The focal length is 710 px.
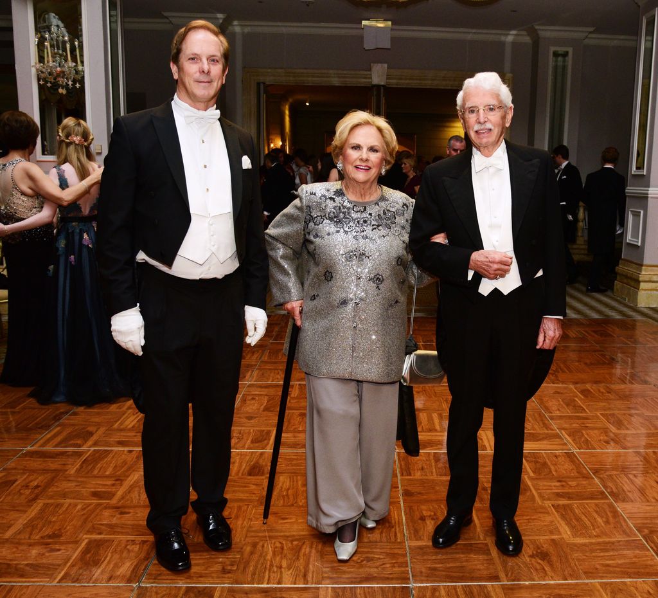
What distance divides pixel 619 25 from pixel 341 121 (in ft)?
29.8

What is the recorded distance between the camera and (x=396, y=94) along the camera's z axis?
16531 mm

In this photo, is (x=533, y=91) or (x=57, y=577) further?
(x=533, y=91)

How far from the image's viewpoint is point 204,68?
79.5 inches

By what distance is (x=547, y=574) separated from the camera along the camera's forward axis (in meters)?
2.22

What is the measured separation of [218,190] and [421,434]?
1.86 metres

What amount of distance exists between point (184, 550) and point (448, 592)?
0.83 m

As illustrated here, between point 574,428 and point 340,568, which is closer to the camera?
point 340,568

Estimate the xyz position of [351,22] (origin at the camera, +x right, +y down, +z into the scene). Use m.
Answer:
(0.31, -3.87, 9.91)

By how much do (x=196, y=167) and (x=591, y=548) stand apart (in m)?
1.80

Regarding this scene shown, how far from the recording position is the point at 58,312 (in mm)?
3963

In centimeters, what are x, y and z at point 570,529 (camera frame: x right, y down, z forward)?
(86, 82, 252)

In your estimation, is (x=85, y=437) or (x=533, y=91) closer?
(x=85, y=437)

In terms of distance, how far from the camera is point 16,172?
3.88 metres

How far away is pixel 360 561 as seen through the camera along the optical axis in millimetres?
2303

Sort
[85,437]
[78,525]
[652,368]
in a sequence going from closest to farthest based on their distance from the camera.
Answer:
1. [78,525]
2. [85,437]
3. [652,368]

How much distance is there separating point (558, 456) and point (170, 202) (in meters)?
2.13

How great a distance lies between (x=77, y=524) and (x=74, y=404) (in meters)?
1.49

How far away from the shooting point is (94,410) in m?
3.82

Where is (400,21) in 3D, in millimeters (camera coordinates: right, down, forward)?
(995, -3884, 9906)

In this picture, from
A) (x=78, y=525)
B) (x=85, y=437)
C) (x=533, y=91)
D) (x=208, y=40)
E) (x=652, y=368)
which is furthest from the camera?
(x=533, y=91)

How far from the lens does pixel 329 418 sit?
7.54 feet

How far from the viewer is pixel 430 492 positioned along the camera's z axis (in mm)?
2834
